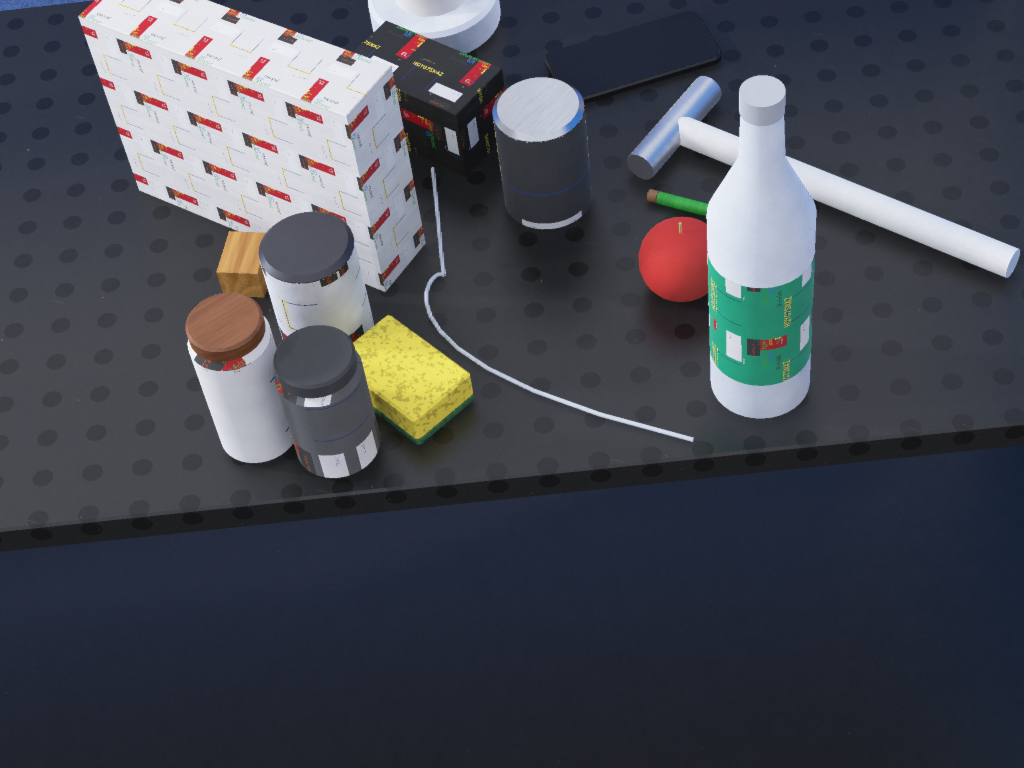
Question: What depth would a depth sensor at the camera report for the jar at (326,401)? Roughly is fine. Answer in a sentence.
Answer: The jar at (326,401) lies at roughly 5 feet from the camera.

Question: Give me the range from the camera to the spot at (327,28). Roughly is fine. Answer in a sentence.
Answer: By my estimate, the spot at (327,28) is 6 feet from the camera.

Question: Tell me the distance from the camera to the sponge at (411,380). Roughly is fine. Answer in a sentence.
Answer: The distance between the lens and the sponge at (411,380) is 5 feet.

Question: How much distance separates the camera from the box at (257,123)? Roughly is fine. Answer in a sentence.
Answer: The picture puts the box at (257,123) at a depth of 5 feet.

